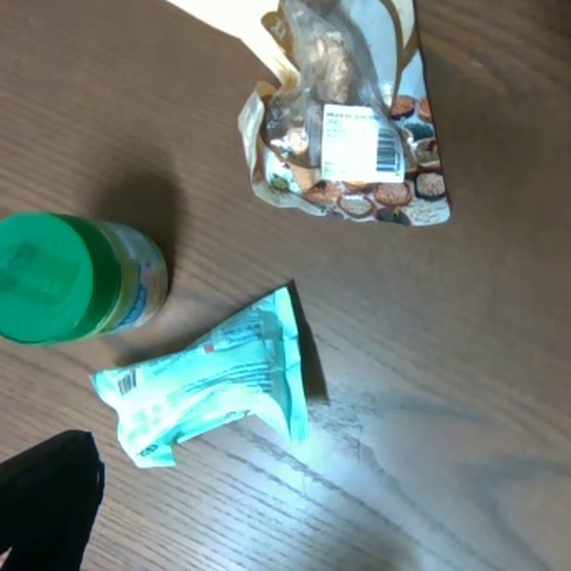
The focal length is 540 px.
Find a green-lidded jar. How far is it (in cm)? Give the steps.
Location: (70, 271)
Opposite edges: (69, 216), (69, 341)
Apparent size = 341 - 216 = 125 px
Actual size ≈ 6.1 cm
Depth = focal length × actual size / apparent size = 540 × 6.1 / 125 = 26.4 cm
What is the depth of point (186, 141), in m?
0.34
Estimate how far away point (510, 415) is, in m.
0.32
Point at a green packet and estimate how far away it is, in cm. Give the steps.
Location: (195, 389)
Opposite edges: (121, 443), (299, 361)
Apparent size = √((299 - 121)² + (443 - 361)²) = 196 px
Actual size ≈ 10.8 cm
Depth = focal length × actual size / apparent size = 540 × 10.8 / 196 = 29.8 cm
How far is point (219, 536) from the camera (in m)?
0.33
